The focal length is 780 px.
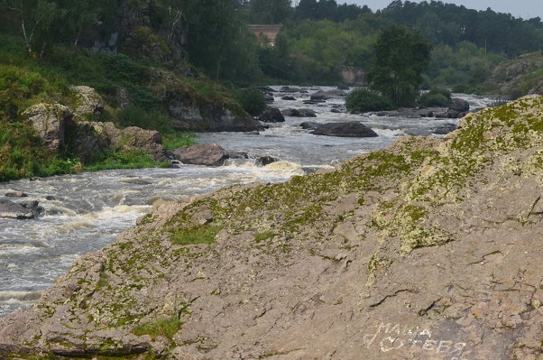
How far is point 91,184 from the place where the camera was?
37747 millimetres

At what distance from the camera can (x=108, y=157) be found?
44841 millimetres

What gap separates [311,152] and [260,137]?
430 inches

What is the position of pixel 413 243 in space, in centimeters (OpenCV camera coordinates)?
(203, 91, 1145)

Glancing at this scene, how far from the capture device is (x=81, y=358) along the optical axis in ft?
36.3

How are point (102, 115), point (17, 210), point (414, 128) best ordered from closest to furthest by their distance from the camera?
1. point (17, 210)
2. point (102, 115)
3. point (414, 128)

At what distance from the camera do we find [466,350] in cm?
1010

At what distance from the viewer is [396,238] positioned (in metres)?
11.6

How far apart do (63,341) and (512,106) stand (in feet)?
25.9

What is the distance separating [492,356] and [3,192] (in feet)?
95.9

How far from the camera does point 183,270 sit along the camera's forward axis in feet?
39.9

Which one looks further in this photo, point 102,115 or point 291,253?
point 102,115

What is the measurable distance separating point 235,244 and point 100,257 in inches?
91.3

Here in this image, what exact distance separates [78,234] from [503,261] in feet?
63.5

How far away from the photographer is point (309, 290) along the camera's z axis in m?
11.4

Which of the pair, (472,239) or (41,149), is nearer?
(472,239)

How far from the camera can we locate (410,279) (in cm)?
1104

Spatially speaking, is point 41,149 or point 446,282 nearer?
point 446,282

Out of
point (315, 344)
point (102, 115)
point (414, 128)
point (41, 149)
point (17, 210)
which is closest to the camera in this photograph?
point (315, 344)

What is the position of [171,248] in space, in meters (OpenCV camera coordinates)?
(-1.63, 1.12, 12.65)

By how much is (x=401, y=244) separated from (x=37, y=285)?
12.3m

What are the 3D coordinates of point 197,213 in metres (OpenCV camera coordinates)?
(-1.27, 0.57, 13.25)

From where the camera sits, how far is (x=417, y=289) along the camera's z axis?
10.9m
